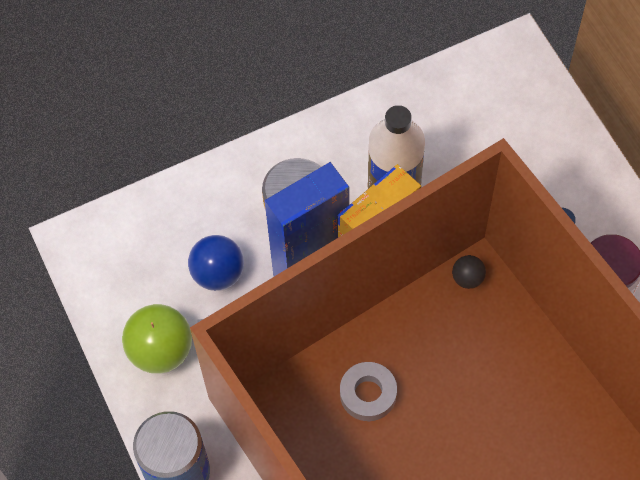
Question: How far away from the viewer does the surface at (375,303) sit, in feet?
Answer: About 5.6 feet.

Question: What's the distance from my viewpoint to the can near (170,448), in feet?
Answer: About 5.1 feet.

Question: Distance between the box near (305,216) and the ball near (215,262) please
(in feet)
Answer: About 0.6 feet.

